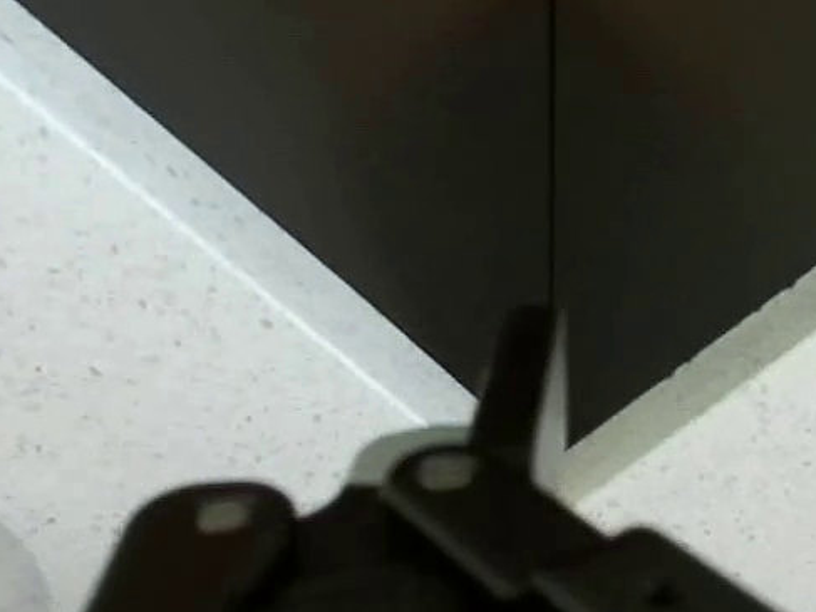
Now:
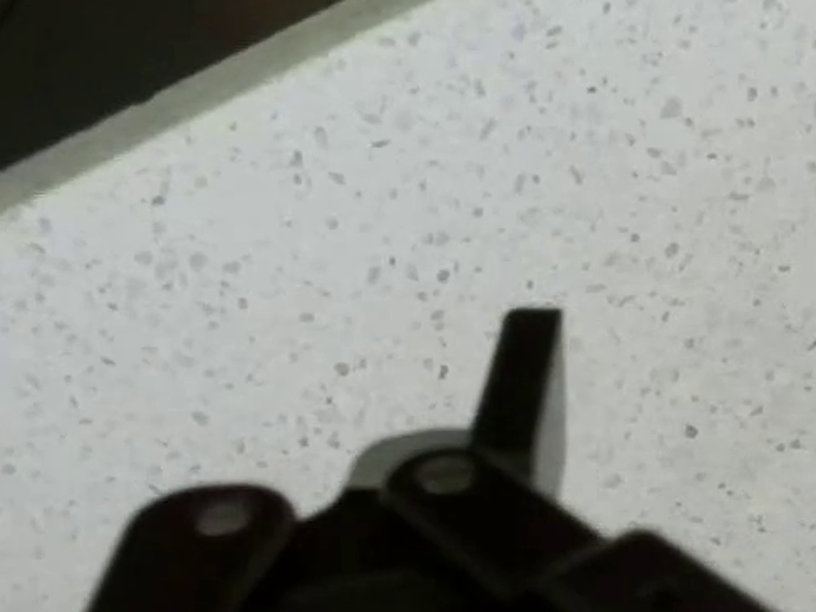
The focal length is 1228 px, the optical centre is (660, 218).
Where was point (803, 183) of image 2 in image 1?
out of view
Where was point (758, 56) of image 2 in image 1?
out of view
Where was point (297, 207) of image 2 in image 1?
out of view
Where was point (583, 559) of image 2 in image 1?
on the gripper
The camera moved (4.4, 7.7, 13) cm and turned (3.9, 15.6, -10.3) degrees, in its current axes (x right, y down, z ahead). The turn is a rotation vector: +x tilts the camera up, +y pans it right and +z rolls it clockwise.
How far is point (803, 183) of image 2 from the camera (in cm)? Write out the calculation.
In image 1: out of view, so can't triangulate
Depth ≈ 30.2 cm
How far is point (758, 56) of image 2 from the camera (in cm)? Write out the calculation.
In image 1: out of view, so can't triangulate
Depth ≈ 28.5 cm
